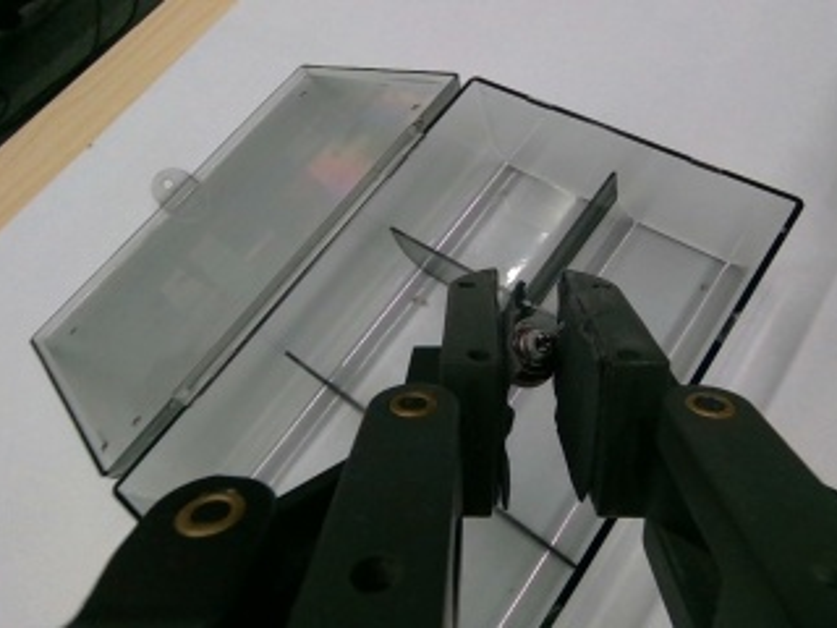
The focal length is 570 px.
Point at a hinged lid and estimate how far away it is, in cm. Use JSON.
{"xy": [137, 344], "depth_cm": 24.1}
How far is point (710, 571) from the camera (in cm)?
6.7
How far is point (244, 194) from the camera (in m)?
0.27
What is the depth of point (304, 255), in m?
0.19
